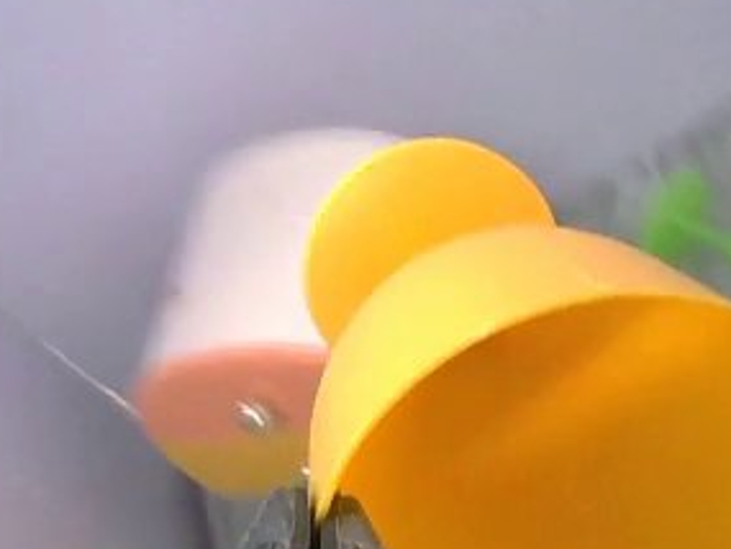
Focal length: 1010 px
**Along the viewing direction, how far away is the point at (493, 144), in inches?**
The camera is 31.4 in from the point at (493, 144).

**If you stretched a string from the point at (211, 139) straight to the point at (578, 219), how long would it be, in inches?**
About 12.0 in.

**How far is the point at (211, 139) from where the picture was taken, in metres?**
Close to 0.721 m.

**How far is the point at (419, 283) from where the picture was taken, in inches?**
Roughly 6.2 in from the viewpoint.

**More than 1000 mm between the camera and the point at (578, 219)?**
No

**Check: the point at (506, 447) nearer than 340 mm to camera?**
Yes

